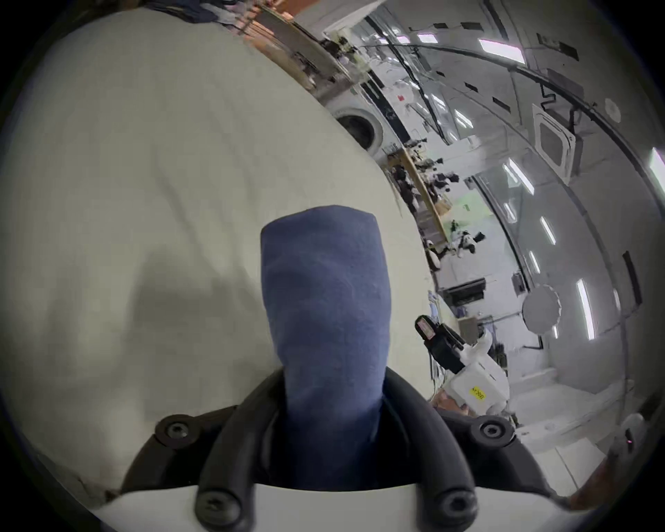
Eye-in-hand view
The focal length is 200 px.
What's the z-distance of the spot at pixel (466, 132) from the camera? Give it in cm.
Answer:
Around 533.7 centimetres.
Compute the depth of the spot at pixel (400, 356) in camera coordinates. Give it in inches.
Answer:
Around 18.1 inches.
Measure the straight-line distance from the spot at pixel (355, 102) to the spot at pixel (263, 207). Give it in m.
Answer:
Around 1.255 metres.
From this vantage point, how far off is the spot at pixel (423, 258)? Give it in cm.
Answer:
Around 111.1 centimetres.
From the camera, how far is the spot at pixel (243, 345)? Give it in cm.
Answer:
Around 17.5 centimetres.
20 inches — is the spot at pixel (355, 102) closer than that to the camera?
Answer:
No.
